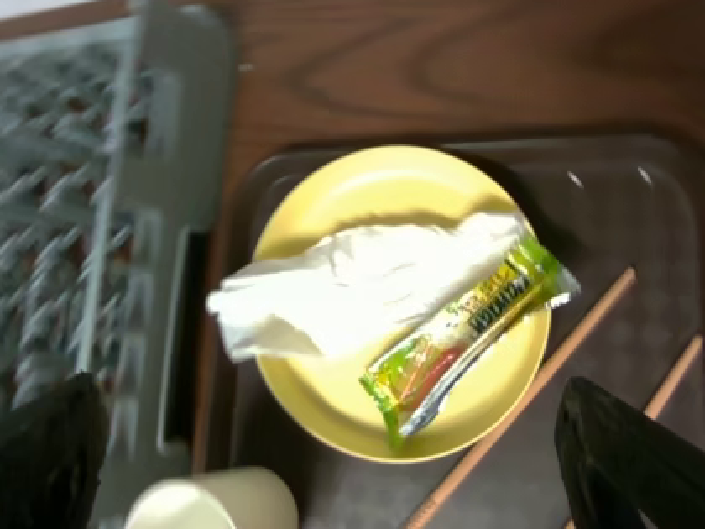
For the chopstick @ (625, 282), what's the left/right correction for the gripper? Reply in plain English.

Maybe 0.160 metres to the right.

Say how far the tool tip is from the dark brown tray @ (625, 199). Reply in plain English.

My estimate: 0.269 metres.

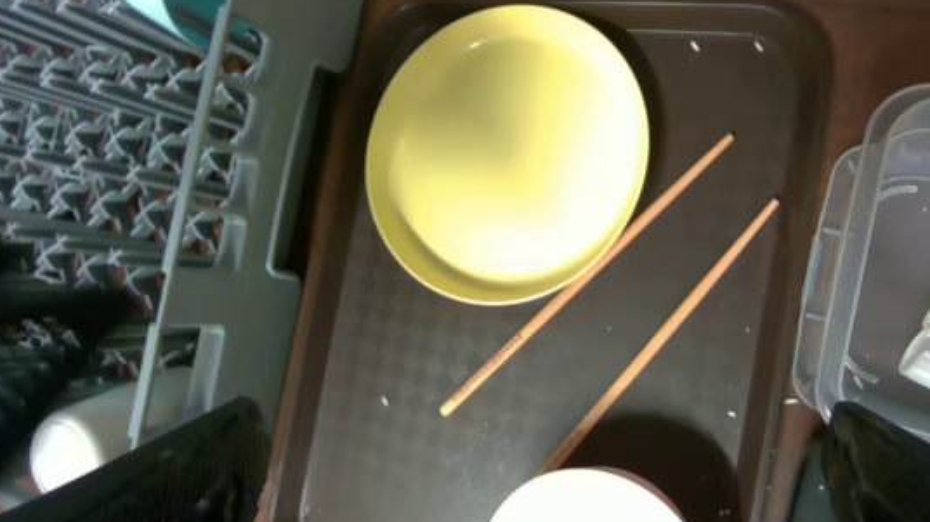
For the chopstick @ (710, 156), what's the left/right correction for the gripper? Reply in plain English.

Maybe 0.096 metres to the right.

Say how far the tool tip is from the plate @ (505, 153). Reply in plain English.

My estimate: 0.283 metres.

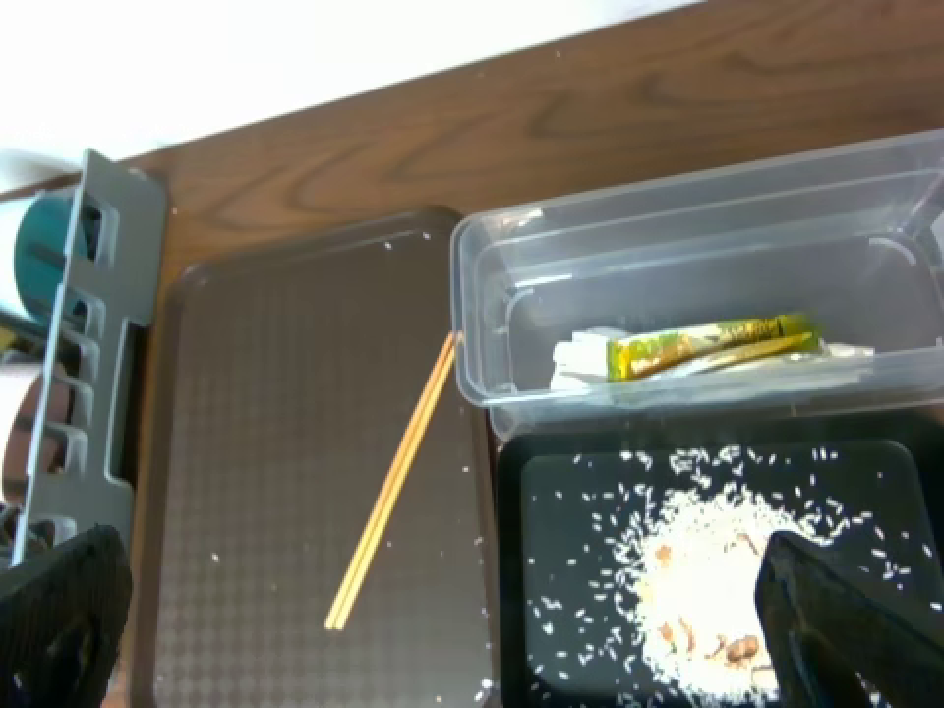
For the black tray @ (897, 443), what's the left/right correction for the gripper? Reply in plain English.

Maybe 0.287 metres to the right.

Say how far the tool tip is from the green-and-yellow wrapper @ (644, 354). Reply in plain English.

My estimate: 0.363 metres.

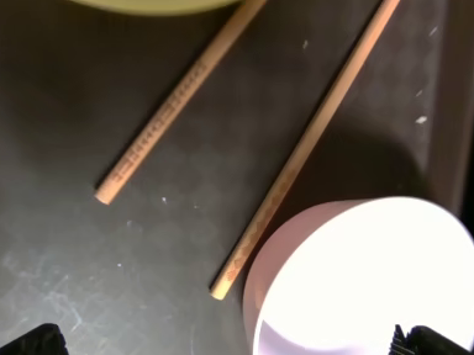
For the wooden chopstick @ (364, 46), what's the left/right correction for the gripper? Reply in plain English.

Maybe 0.067 metres to the right.

